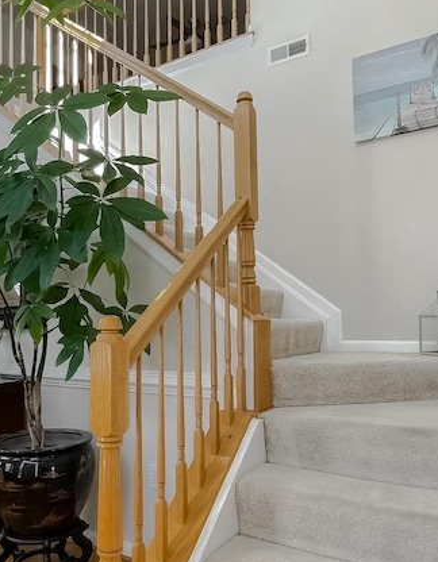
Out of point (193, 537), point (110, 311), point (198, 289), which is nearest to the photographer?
point (193, 537)

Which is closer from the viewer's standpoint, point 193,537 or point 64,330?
point 193,537

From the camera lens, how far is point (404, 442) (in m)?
1.58

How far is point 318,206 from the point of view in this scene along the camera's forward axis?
310cm

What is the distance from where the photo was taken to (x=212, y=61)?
3.66m

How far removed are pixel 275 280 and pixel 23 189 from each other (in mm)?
1674

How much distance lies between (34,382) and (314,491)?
123 centimetres

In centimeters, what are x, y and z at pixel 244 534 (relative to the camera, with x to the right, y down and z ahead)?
(8, 84, 156)

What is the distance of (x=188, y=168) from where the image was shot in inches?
141

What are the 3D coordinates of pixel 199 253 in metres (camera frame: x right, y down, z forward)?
(-0.07, -0.08, 1.66)

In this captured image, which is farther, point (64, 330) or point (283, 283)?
point (283, 283)

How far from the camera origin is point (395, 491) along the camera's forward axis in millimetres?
1478

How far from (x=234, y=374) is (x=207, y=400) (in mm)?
193

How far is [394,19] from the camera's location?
299 centimetres

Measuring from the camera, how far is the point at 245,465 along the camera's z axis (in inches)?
65.7

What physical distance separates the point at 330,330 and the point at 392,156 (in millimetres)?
1004

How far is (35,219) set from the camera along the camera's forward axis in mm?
1995

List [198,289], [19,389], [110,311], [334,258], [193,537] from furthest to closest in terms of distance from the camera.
1. [334,258]
2. [19,389]
3. [110,311]
4. [198,289]
5. [193,537]

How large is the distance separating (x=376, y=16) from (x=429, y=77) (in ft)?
1.65

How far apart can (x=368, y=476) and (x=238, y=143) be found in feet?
4.56

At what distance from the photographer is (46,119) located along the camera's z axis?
1800 millimetres

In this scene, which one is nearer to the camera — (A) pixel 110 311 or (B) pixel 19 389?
(A) pixel 110 311

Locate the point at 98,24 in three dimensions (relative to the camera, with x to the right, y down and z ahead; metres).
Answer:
(-1.27, -2.59, 5.48)
